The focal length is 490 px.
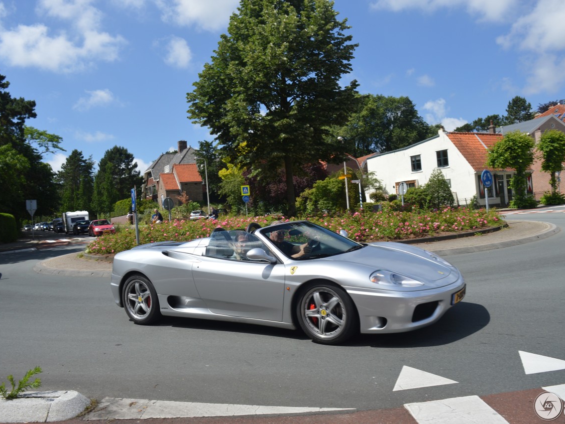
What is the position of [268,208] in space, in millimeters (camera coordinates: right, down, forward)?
(-1326, -335, 46396)

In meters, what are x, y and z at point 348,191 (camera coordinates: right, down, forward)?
(5.11, -1.59, 37.78)

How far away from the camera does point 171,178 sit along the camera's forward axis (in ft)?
254

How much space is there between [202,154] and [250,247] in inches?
2260

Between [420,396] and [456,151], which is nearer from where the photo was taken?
[420,396]

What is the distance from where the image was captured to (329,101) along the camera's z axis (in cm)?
1918

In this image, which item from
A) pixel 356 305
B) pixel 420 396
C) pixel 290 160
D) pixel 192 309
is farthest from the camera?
pixel 290 160

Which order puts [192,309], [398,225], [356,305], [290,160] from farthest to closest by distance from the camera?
1. [290,160]
2. [398,225]
3. [192,309]
4. [356,305]

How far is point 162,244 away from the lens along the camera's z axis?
699cm

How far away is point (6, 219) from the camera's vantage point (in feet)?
116

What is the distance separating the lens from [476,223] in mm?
15500

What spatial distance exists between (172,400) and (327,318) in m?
1.79

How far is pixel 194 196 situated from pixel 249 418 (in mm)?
73357

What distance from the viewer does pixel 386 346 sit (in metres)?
4.91

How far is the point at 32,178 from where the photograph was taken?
162 ft

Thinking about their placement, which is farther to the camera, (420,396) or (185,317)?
(185,317)

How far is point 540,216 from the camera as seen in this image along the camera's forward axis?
2550 centimetres

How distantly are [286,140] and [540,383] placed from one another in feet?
52.7

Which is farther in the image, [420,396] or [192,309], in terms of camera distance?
[192,309]

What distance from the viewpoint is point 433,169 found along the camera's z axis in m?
42.1

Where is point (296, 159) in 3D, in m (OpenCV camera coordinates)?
(0.60, -2.26, 20.79)

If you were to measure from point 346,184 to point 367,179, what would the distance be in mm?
16878

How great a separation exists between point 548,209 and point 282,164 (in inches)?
852
